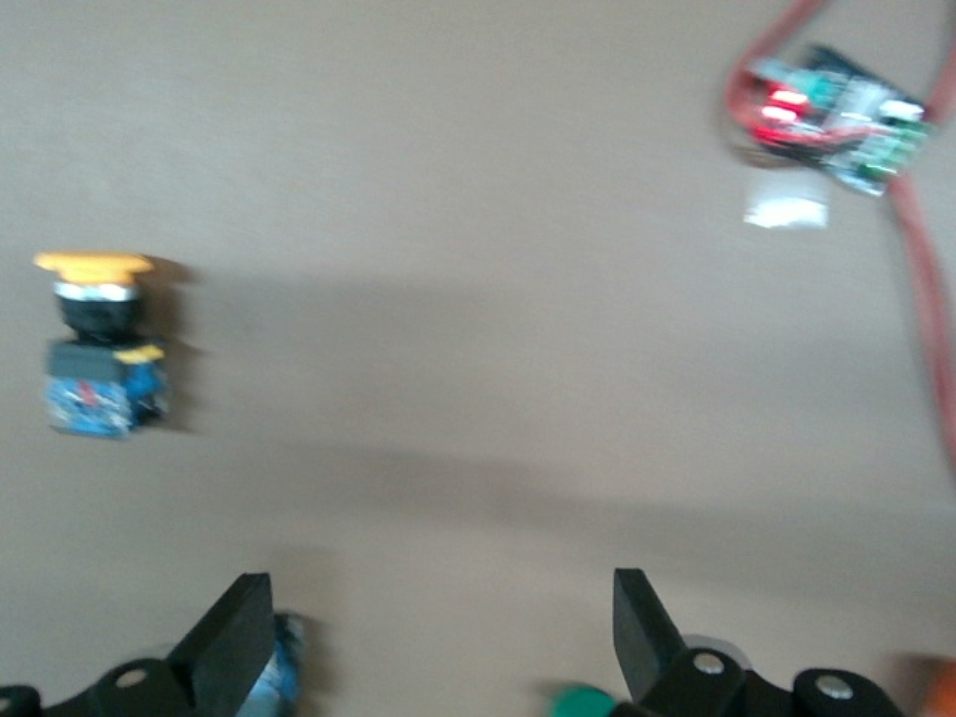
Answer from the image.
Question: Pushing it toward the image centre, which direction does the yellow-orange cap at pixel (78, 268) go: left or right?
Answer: Right.

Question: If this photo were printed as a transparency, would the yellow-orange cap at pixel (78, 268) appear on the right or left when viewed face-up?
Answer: Left.

